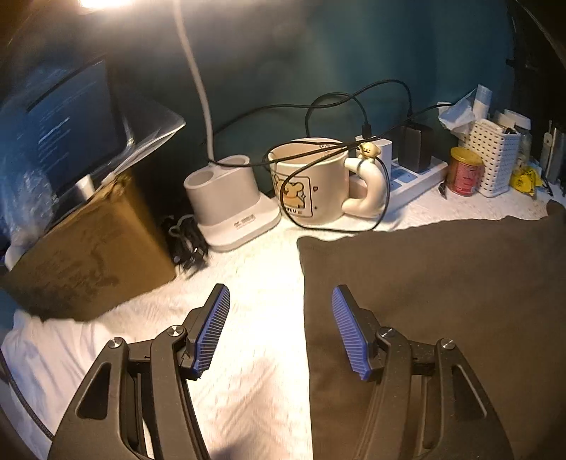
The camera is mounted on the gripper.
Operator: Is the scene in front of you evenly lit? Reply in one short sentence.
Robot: No, the middle of the table is brightly lit while the background is much darker.
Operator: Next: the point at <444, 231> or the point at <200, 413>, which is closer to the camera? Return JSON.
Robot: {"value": "point at <200, 413>"}
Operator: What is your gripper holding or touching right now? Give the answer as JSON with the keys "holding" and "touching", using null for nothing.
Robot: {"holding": null, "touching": null}
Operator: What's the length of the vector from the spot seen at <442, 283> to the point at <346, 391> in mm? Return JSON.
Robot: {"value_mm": 117}
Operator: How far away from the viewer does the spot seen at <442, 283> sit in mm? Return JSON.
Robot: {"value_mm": 145}
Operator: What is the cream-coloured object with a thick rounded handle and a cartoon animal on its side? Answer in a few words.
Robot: A ceramic mug
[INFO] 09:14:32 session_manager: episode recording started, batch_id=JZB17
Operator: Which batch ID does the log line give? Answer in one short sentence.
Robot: The batch ID in the log line is JZB17.
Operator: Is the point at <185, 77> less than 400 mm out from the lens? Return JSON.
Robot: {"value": true}
